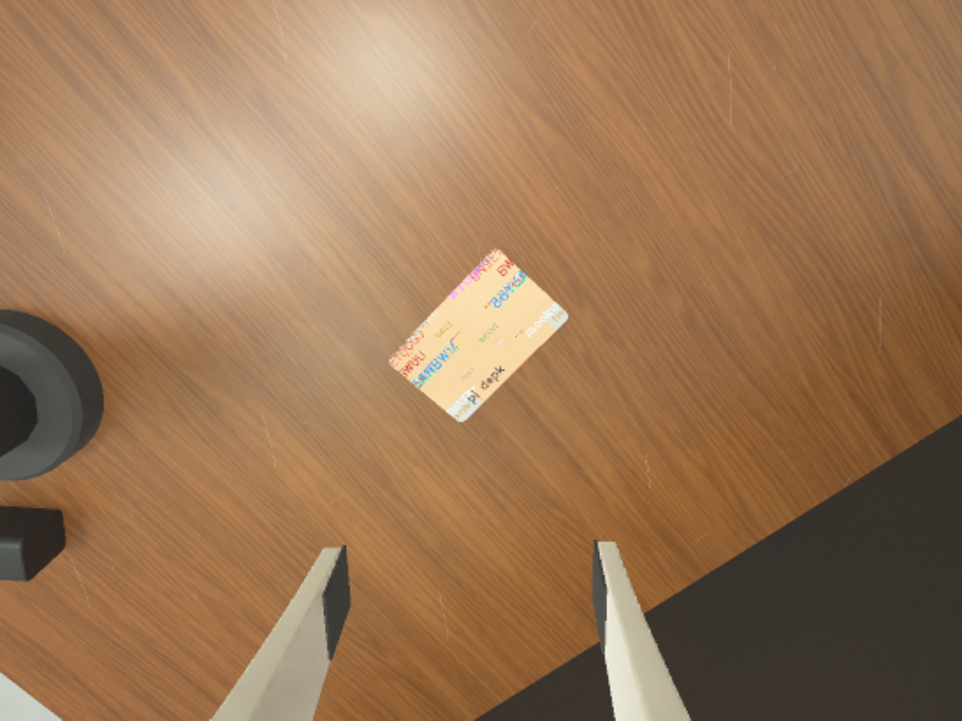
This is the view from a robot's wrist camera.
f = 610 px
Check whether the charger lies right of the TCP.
No.

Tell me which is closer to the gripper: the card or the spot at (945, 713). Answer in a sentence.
The card — that one's closer.

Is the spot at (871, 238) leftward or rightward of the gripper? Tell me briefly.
Right, I think.

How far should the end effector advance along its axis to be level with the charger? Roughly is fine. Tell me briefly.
About 16 cm, forward only.

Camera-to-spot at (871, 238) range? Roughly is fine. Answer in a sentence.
I'd say 32 cm.

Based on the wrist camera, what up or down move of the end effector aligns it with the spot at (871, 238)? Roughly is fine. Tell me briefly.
5 cm up in the tool frame.

